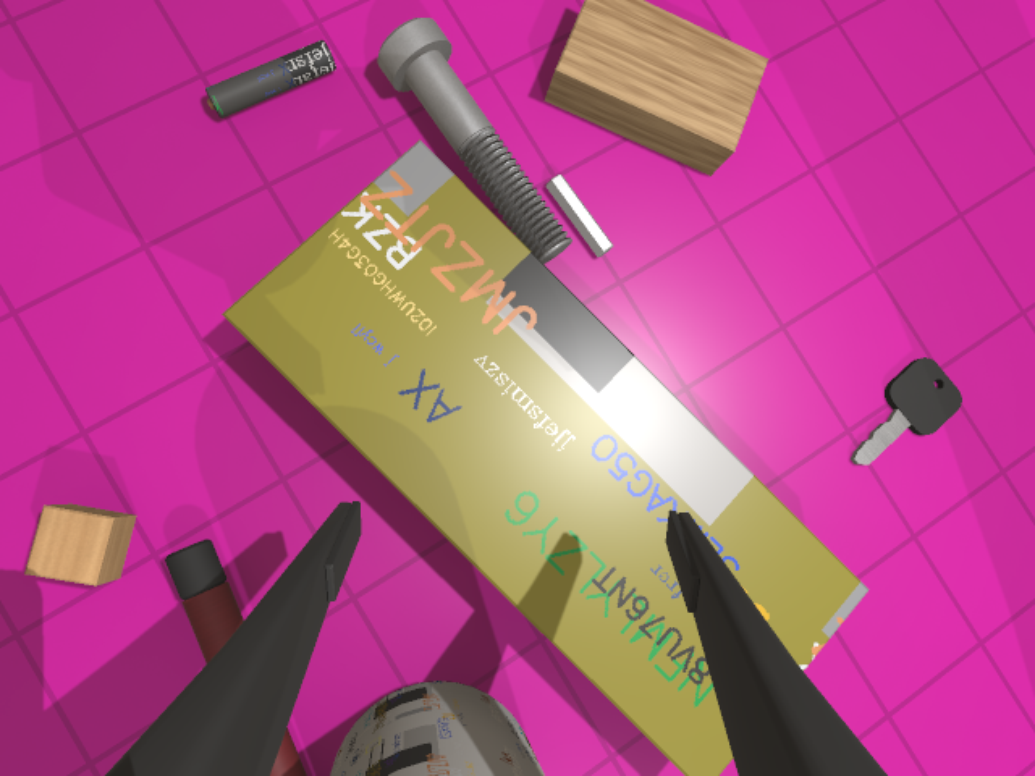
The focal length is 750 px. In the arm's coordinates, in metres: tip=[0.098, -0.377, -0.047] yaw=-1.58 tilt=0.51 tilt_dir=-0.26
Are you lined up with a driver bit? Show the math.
Driver bit: at (579, 215)
Spot straight below the gripper: (493, 514)
Gap right in the image ≈ 0.031 m
Gap up in the image ≈ 0.106 m
Image right, in the arm's axes = (cos(yaw), sin(yaw)) = (cos(-1.58), sin(-1.58)) = (-0.009, -1.000)
Image up, in the arm's axes = (-sin(yaw), cos(yaw)) = (1.000, -0.009)
Move = gap right · image right + gap up · image up = 0.031 · (-0.009, -1.000) + 0.106 · (1.000, -0.009) = (0.106, -0.032) m
Target = tip + move = (0.098, -0.377) + (0.106, -0.032) = (0.204, -0.409) m
Distance to move = √(0.106² + (-0.032)²) = 0.111 m
Lined up (within 0.02 m)? 0.111 ≥ 0.02, so no
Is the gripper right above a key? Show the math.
Key: at (912, 406)
Spot straight below the gripper: (493, 514)
Gap right in the image ≈ 0.160 m
Gap up in the image ≈ 0.043 m
Image right, in the arm's axes = (cos(yaw), sin(yaw)) = (cos(-1.58), sin(-1.58)) = (-0.009, -1.000)
Image up, in the arm's axes = (-sin(yaw), cos(yaw)) = (1.000, -0.009)
Move = gap right · image right + gap up · image up = 0.160 · (-0.009, -1.000) + 0.043 · (1.000, -0.009) = (0.042, -0.160) m
Target = tip + move = (0.098, -0.377) + (0.042, -0.160) = (0.140, -0.537) m
Distance to move = √(0.042² + (-0.160)²) = 0.165 m
Lined up (within 0.02 m)? 0.165 ≥ 0.02, so no
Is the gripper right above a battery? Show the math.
Battery: at (270, 78)
Spot straight below the gripper: (493, 514)
Gap right in the image ≈ -0.078 m
Gap up in the image ≈ 0.145 m
Image right, in the arm's axes = (cos(yaw), sin(yaw)) = (cos(-1.58), sin(-1.58)) = (-0.009, -1.000)
Image up, in the arm's axes = (-sin(yaw), cos(yaw)) = (1.000, -0.009)
Move = gap right · image right + gap up · image up = -0.078 · (-0.009, -1.000) + 0.145 · (1.000, -0.009) = (0.146, 0.077) m
Target = tip + move = (0.098, -0.377) + (0.146, 0.077) = (0.244, -0.300) m
Distance to move = √(0.146² + 0.077²) = 0.165 m
Lined up (within 0.02 m)? 0.165 ≥ 0.02, so no
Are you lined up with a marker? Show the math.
Marker: at (217, 619)
Spot straight below the gripper: (493, 514)
Gap right in the image ≈ -0.081 m
Gap up in the image ≈ -0.034 m
Image right, in the arm's axes = (cos(yaw), sin(yaw)) = (cos(-1.58), sin(-1.58)) = (-0.009, -1.000)
Image up, in the arm's axes = (-sin(yaw), cos(yaw)) = (1.000, -0.009)
Move = gap right · image right + gap up · image up = -0.081 · (-0.009, -1.000) + (-0.034) · (1.000, -0.009) = (-0.033, 0.081) m
Target = tip + move = (0.098, -0.377) + (-0.033, 0.081) = (0.065, -0.296) m
Distance to move = √((-0.033)² + 0.081²) = 0.087 m
Lined up (within 0.02 m)? 0.087 ≥ 0.02, so no
